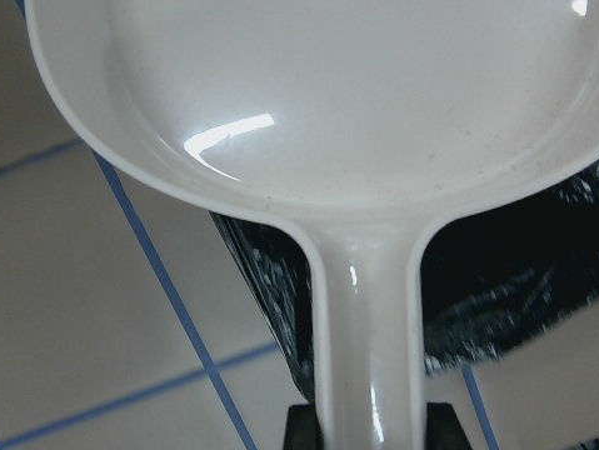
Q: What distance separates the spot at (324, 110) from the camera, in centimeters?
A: Roughly 22.2 cm.
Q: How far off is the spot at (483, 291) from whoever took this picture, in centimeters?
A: That's 40.6 cm.
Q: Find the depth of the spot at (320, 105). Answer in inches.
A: Approximately 8.8 in.
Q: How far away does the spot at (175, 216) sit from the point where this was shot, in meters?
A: Roughly 0.482 m from the viewpoint.
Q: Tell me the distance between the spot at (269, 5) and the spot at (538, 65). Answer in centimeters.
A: It's about 10.3 cm.
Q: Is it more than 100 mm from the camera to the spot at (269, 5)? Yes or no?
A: yes
